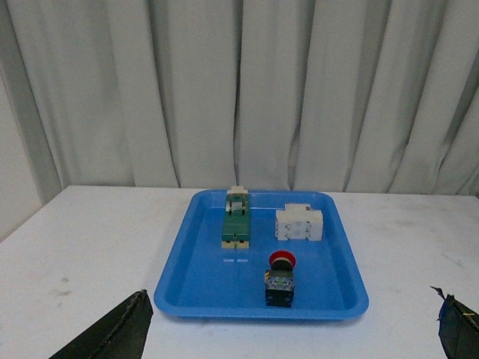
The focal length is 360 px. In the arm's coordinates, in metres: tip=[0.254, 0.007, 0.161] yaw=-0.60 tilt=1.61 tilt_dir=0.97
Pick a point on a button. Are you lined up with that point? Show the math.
Button: pixel (280, 279)
Going straight down, the gripper lands: below the image
Gap right in the image ≈ 0.025 m
Gap up in the image ≈ 0.287 m
Image right, in the arm's axes = (cos(yaw), sin(yaw)) = (cos(-0.60), sin(-0.60)) = (0.825, -0.565)
Image up, in the arm's axes = (-sin(yaw), cos(yaw)) = (0.565, 0.825)
Move = gap right × image right + gap up × image up = 0.025 × (0.825, -0.565) + 0.287 × (0.565, 0.825) = (0.183, 0.223) m
Target = tip + move = (0.254, 0.007) + (0.183, 0.223) = (0.437, 0.230) m
Length of the move = √(0.183² + 0.223²) = 0.288 m
Lined up (within 0.02 m)? 0.288 ≥ 0.02, so no
